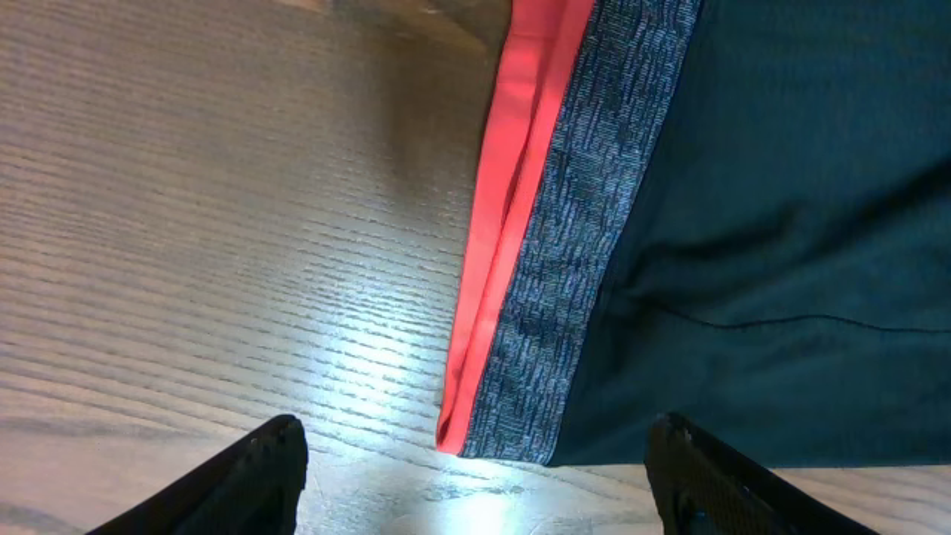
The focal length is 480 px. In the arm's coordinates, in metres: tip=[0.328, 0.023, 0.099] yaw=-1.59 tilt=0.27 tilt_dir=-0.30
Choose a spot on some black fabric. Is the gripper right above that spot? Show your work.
Black fabric: pixel (770, 321)
Going straight down, the gripper lands at: (457, 300)
Error right in the image ≈ 0.140 m
Error up in the image ≈ -0.012 m
Image right, in the arm's axes = (cos(yaw), sin(yaw)) = (cos(-1.59), sin(-1.59)) = (-0.019, -1.000)
Image up, in the arm's axes = (-sin(yaw), cos(yaw)) = (1.000, -0.019)
Move = error right * image right + error up * image up = 0.140 * (-0.019, -1.000) + (-0.012) * (1.000, -0.019) = (-0.015, -0.140) m
New position = tip + move = (0.328, 0.023) + (-0.015, -0.140) = (0.313, -0.117) m
Distance to move = sqrt((-0.015)^2 + (-0.140)^2) = 0.141 m
Lined up (within 0.02 m)? 0.141 >= 0.02, so no
